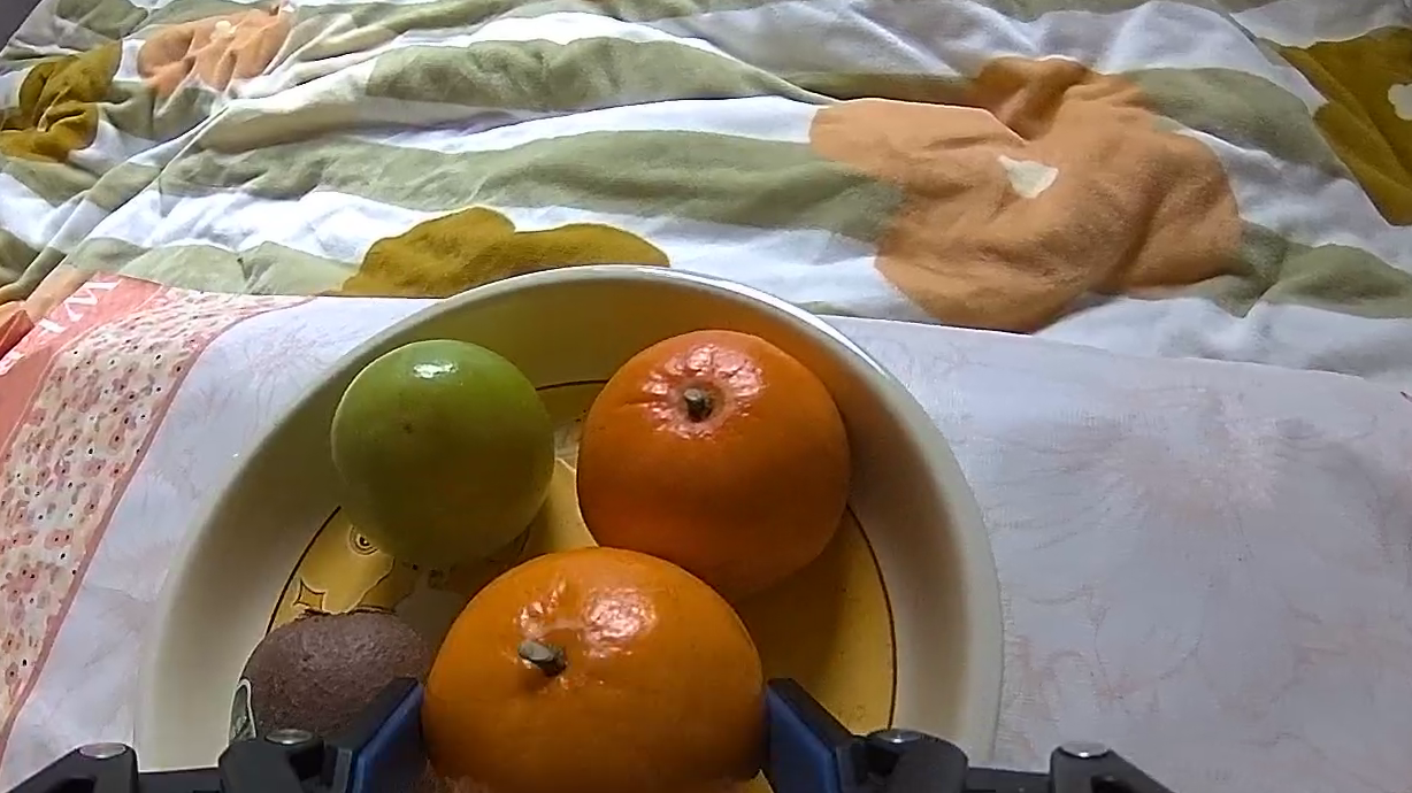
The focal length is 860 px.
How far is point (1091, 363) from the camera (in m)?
0.21
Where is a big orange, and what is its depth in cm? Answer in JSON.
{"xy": [595, 691], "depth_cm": 11.8}
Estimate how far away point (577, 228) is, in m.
0.55
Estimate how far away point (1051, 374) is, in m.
0.21
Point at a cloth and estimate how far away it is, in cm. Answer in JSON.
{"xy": [1246, 567], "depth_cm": 15.9}
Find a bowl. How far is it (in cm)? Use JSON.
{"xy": [889, 629], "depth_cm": 17.5}
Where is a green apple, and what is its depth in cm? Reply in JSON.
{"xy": [442, 437], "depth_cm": 18.7}
